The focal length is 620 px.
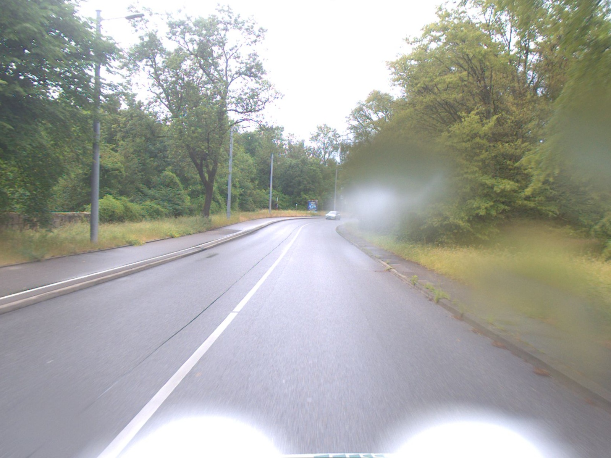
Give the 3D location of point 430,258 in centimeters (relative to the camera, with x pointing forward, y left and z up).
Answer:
(2115, -432, -97)

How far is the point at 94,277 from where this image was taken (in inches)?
579

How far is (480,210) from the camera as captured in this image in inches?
917

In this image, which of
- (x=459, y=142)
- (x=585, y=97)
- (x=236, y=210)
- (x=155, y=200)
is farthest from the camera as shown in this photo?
(x=236, y=210)

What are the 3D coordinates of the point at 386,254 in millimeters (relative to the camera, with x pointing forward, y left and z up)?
(27721, -3661, -1113)

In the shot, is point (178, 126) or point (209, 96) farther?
point (209, 96)

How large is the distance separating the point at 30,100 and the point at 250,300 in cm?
1042

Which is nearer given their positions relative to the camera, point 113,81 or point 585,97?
point 585,97

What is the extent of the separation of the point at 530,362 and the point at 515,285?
5270 millimetres

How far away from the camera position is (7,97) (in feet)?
56.1

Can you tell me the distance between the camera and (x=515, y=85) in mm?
25514

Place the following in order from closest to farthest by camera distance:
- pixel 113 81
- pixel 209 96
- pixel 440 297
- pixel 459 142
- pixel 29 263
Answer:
pixel 440 297 < pixel 29 263 < pixel 113 81 < pixel 459 142 < pixel 209 96

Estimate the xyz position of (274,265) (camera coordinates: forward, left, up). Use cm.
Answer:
(2138, 105, -119)

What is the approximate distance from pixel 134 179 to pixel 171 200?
13.4 ft

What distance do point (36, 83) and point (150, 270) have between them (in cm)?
659

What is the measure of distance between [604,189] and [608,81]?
1713 centimetres

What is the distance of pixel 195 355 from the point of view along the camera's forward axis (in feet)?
23.5

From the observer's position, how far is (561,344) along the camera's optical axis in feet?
25.9

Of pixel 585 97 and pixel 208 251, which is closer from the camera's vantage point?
pixel 585 97

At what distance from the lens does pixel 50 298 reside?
11.7 metres

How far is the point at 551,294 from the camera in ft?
34.4

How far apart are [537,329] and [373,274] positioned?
33.3 ft

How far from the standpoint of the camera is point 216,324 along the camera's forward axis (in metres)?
9.32
